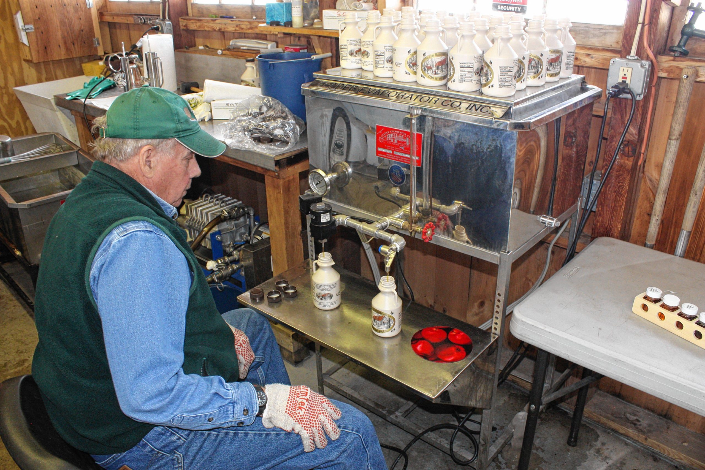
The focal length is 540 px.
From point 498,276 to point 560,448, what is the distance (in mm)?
861

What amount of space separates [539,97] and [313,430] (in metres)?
0.96

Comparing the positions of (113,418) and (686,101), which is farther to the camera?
(686,101)

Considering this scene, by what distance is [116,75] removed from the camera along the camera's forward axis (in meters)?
3.07

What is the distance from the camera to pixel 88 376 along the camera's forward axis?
1.10 m

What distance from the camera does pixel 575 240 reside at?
5.74 ft

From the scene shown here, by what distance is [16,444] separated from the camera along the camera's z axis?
37.6 inches

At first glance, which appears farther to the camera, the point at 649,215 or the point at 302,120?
the point at 302,120

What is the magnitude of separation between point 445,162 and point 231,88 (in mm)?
1408

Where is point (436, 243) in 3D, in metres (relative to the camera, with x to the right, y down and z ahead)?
(0.23, 0.02, 1.51)

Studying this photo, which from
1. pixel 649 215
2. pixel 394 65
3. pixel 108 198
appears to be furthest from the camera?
pixel 649 215

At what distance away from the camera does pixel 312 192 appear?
1755 mm

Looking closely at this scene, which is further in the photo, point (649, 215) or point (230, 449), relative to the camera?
point (649, 215)

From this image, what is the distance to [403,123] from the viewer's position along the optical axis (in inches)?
54.9

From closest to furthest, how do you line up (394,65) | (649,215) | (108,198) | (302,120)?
(108,198) → (394,65) → (649,215) → (302,120)

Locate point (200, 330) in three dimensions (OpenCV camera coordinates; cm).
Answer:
(-35, 22, 125)

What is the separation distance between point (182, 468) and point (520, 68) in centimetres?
122

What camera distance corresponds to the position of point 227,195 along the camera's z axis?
3.14m

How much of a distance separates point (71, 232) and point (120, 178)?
0.51 feet

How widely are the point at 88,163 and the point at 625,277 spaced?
8.43ft

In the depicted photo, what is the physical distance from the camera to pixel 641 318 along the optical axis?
1259mm

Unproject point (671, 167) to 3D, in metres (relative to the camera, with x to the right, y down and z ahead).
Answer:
(0.95, -0.20, 1.59)

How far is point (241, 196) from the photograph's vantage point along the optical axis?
10.0 ft
